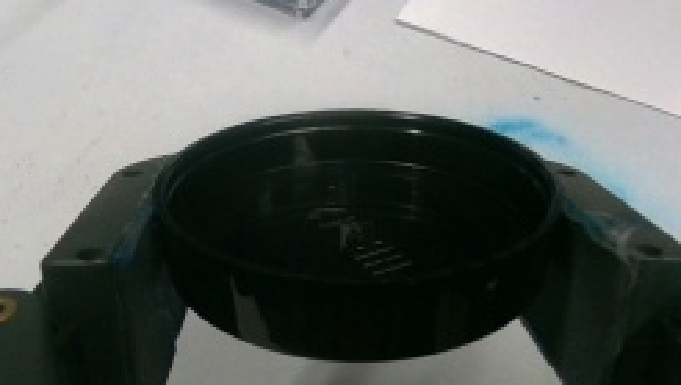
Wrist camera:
Check whether the distance from the camera to the round black lid at (358, 231) exceeds 6 inches. Yes or no? -> no
Quick one: point (591, 300) or point (92, 178), which is farther out from the camera? -> point (92, 178)
For this image, determine the depth of point (134, 234). In inches, please. A rough figure will do. -> 3 inches
Checking: how far is the round black lid at (358, 231) from point (20, 355)? In inches, please. A rough figure will do. -> 2 inches
From where the camera stands, is point (87, 192) or point (499, 308) closer? -> point (499, 308)
how far is it point (591, 300) to point (87, 192)
In inches, please. A rough figure will do. -> 5 inches
